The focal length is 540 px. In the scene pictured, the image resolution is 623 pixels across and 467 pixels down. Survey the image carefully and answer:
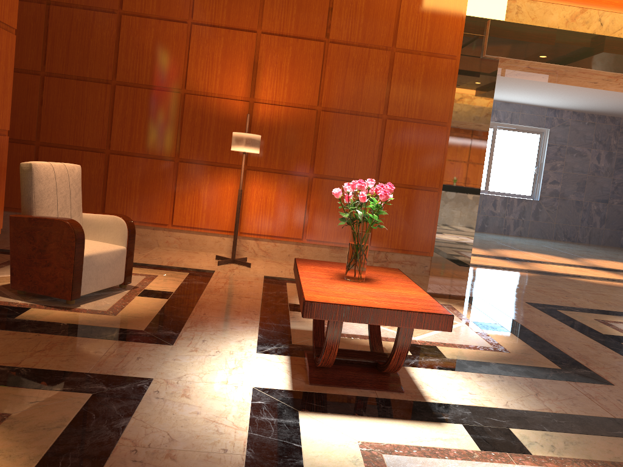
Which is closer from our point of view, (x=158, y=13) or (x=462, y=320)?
(x=462, y=320)

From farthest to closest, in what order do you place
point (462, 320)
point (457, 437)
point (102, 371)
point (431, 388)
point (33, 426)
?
point (462, 320), point (431, 388), point (102, 371), point (457, 437), point (33, 426)

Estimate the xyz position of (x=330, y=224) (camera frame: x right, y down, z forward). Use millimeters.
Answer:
(233, 155, 6553)

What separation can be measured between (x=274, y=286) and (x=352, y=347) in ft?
5.42

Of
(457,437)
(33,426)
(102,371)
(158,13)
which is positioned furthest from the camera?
(158,13)

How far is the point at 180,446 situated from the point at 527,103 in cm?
1373

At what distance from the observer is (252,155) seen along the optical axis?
21.1 ft

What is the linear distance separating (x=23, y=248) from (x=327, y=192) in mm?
3537

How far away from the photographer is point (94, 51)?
619cm

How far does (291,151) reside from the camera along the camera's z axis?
21.1 feet

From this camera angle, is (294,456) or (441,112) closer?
(294,456)

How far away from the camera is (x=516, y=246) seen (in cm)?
1162

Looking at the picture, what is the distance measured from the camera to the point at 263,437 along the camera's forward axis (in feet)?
7.47

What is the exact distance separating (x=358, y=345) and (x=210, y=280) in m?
1.93

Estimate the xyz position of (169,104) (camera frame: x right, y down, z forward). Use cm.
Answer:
(-166, -126, 630)

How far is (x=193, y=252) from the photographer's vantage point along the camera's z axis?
6436 mm

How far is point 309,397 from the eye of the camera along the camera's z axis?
272 cm

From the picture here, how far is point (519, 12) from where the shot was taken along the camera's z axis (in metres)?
6.53

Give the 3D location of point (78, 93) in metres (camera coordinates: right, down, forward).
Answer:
(-2.69, -1.36, 6.22)

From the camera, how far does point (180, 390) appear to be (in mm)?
2638

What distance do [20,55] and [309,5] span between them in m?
3.36

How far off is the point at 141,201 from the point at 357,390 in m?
4.29

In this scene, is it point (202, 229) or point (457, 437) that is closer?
point (457, 437)
